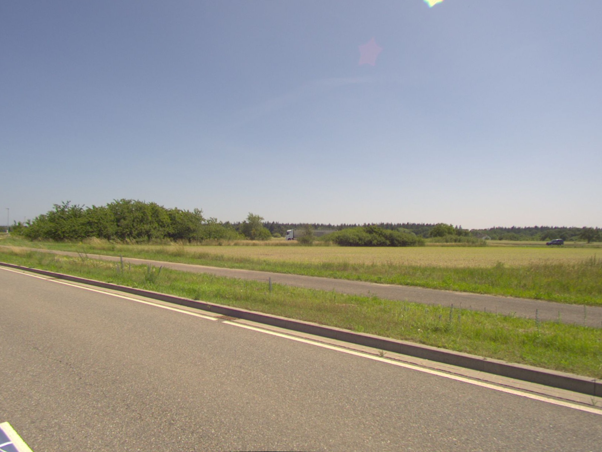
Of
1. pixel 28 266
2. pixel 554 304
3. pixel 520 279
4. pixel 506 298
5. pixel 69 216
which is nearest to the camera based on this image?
pixel 554 304

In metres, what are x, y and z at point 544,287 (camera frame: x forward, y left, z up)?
(11.19, -6.83, -1.68)

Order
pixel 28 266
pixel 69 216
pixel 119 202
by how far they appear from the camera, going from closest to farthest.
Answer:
pixel 28 266
pixel 69 216
pixel 119 202

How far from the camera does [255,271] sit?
15755 millimetres

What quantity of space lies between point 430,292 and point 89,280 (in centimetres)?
996

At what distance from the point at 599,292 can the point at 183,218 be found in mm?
67409

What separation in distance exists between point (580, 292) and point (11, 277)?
57.6 ft

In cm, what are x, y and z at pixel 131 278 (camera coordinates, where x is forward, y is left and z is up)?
(1175, 548, -164)

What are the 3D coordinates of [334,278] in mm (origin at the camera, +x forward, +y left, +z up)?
(13190, -1133, -1781)

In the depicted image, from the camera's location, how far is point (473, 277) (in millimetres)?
12435

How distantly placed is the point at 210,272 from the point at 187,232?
59.1 metres

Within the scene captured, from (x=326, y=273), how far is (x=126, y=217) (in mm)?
66433

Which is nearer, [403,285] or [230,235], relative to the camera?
[403,285]

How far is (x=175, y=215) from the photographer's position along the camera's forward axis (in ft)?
240

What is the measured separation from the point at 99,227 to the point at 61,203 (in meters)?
7.94

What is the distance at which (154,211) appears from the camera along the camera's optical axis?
7127 cm

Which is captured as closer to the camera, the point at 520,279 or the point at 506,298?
the point at 506,298

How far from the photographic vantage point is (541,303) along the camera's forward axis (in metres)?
9.12

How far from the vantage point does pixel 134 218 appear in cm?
6616

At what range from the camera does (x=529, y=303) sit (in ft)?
28.9

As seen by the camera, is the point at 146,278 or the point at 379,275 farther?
the point at 379,275

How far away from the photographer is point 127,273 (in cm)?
1220

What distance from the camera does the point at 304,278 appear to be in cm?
1312
